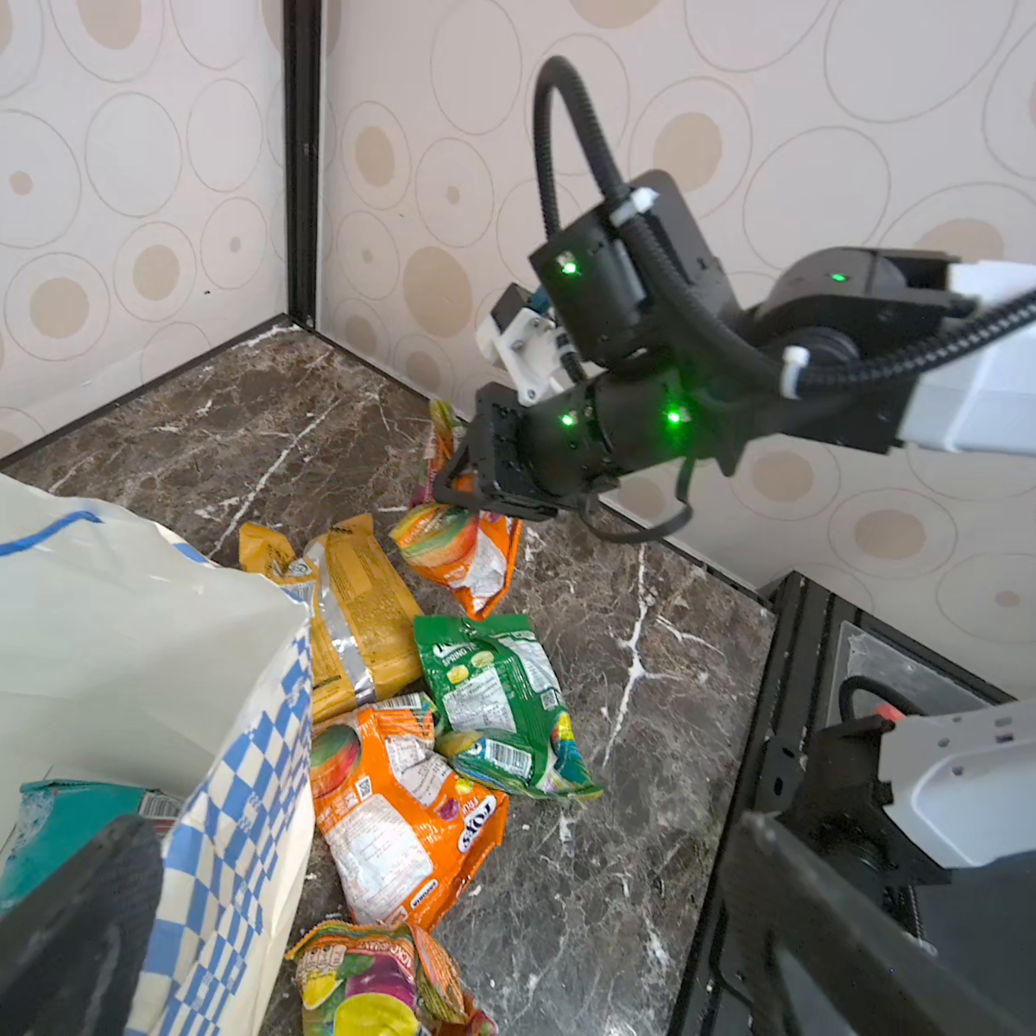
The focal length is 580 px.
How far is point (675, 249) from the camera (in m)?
0.253
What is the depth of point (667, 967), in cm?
39.9
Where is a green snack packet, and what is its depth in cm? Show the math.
Position in the image: (504, 721)
Endpoints: (457, 617), (531, 796)
Span in the image = sqrt((531 - 457)**2 + (796 - 617)**2) = 194 px
True span ~ 14.3 cm
Distance from the camera = focal length * true span / span in the image = 580 * 14.3 / 194 = 42.8 cm
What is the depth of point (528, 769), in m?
0.418
